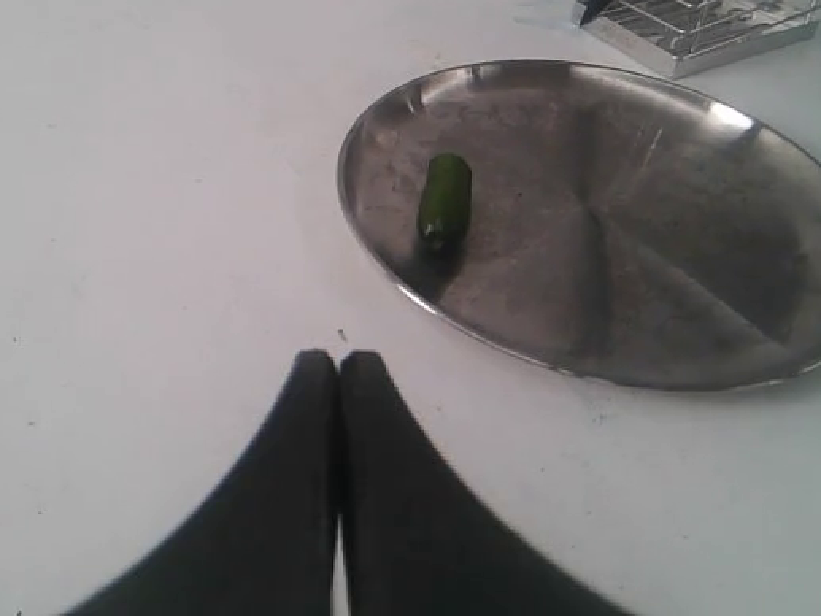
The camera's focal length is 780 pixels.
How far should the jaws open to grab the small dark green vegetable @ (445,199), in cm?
~2.3 cm.

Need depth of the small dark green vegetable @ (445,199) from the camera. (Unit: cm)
~36.5 cm.

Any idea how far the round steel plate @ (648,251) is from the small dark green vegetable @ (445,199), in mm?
~99 mm.

